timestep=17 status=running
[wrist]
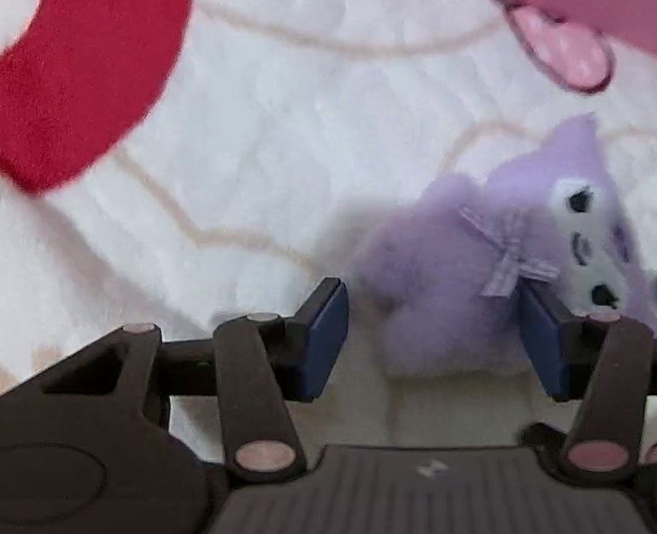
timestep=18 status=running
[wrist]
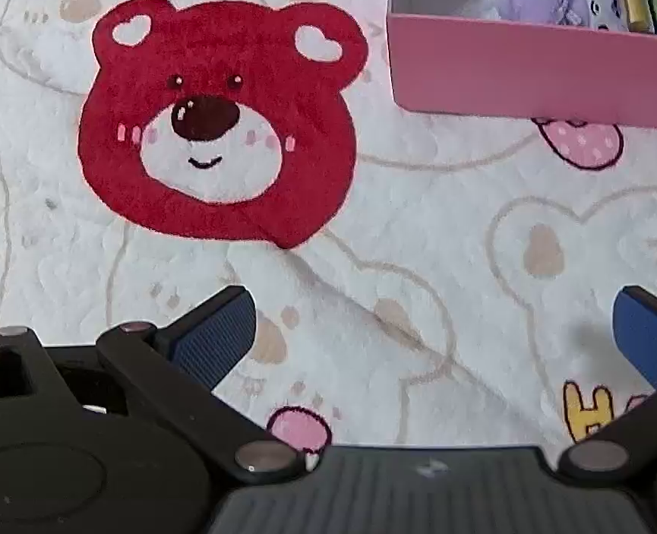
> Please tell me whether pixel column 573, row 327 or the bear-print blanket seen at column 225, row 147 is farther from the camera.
The bear-print blanket seen at column 225, row 147 is the more distant one.
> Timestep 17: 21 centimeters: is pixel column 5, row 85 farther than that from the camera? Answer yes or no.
No
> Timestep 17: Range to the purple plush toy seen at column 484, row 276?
15.5 centimeters or so.
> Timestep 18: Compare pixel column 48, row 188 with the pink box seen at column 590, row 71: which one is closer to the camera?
The pink box seen at column 590, row 71 is closest.
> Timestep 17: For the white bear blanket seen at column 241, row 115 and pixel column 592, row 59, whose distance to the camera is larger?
That would be pixel column 592, row 59.
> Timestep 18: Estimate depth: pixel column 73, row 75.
44.6 centimeters or so.
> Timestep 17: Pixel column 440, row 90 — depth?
It's 19.9 centimeters away.
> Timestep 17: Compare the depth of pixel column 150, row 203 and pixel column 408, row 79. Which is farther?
Pixel column 408, row 79, by depth.
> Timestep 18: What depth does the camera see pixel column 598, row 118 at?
Roughly 36.7 centimeters from the viewpoint.
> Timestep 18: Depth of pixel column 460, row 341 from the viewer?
The camera is 34.8 centimeters from pixel column 460, row 341.
